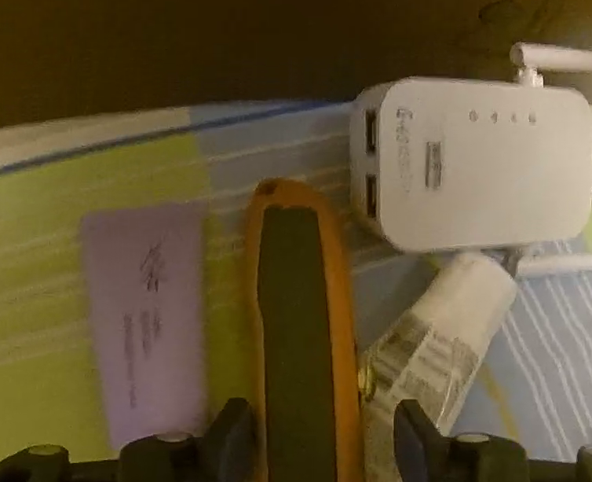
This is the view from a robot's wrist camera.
Point to the white WiFi extender, then give the depth in m. It may not be in the frame, in which case answer "n/a".
Answer:
<471, 162>, 0.19 metres
depth of the white tube
[m] Roughly is fine. It may not be in the frame, in which case answer "n/a".
Answer:
about 0.18 metres
At which pixel can you see the orange foot file, and how far away, in m? It may not be in the frame, in which case answer "n/a".
Answer:
<307, 366>, 0.16 metres
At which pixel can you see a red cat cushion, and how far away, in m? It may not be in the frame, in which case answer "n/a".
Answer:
n/a
